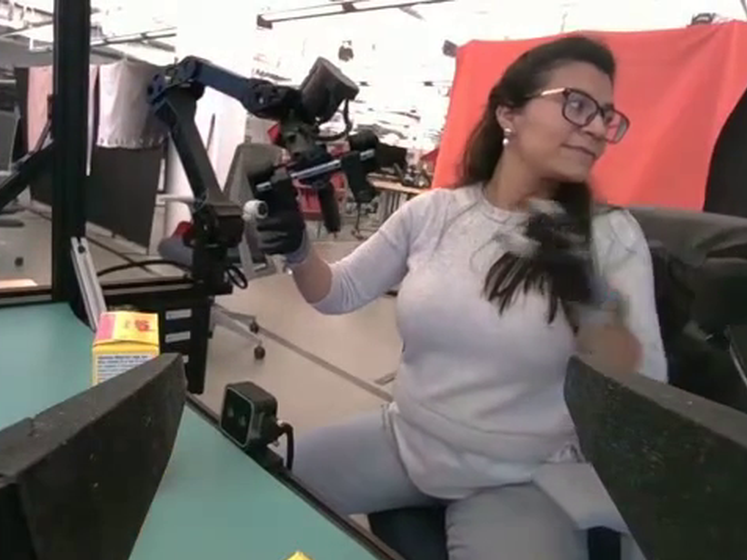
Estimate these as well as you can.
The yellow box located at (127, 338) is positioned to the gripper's left.
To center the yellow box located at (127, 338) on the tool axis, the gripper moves 153 mm left and 98 mm down.
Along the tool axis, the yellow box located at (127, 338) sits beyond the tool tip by 222 mm.
